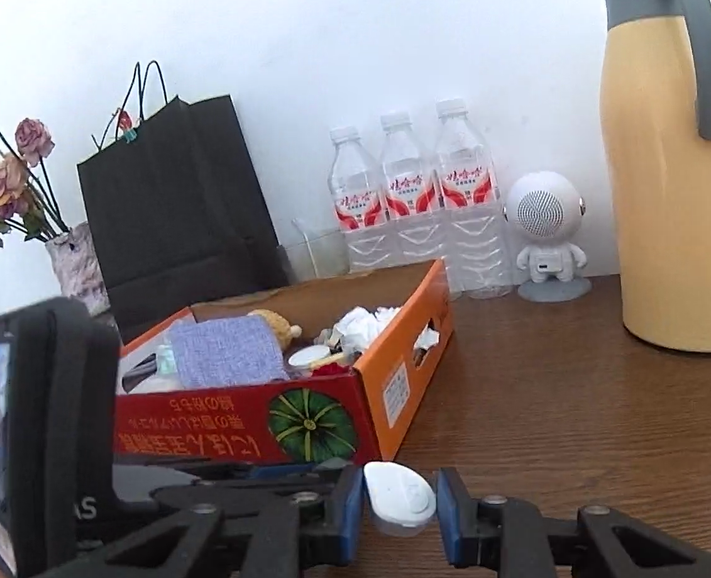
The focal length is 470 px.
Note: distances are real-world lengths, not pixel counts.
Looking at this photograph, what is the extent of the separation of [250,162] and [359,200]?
0.181 m

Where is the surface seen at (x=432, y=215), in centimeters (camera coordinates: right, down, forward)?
(8.1, -8.0, 49.5)

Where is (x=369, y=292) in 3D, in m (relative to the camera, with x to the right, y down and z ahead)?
(0.014, 0.003, 0.463)

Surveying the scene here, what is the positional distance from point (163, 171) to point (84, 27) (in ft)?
1.407

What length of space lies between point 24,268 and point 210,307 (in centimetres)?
66.5

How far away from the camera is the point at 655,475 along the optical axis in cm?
18.5

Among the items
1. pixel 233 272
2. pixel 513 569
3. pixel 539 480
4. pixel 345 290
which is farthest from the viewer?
pixel 233 272

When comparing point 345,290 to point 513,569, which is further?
point 345,290

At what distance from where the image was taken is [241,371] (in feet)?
1.216

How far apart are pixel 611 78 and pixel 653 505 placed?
0.295 metres

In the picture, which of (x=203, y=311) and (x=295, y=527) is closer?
(x=295, y=527)

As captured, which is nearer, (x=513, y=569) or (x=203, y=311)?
(x=513, y=569)

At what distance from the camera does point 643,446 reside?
209 millimetres

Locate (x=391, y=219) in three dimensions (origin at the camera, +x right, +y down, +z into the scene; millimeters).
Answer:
(39, -78, 517)

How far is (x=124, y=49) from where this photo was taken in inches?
24.40

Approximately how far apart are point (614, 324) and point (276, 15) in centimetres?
53.4

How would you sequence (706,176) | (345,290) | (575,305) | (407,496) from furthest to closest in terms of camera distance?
(345,290)
(575,305)
(706,176)
(407,496)

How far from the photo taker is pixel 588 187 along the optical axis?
46.9cm

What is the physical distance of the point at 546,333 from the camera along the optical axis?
1.245ft

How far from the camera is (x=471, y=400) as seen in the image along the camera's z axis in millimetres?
311

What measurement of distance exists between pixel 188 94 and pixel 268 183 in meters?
0.191

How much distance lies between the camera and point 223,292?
21.64 inches

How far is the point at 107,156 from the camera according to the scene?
57.1 cm
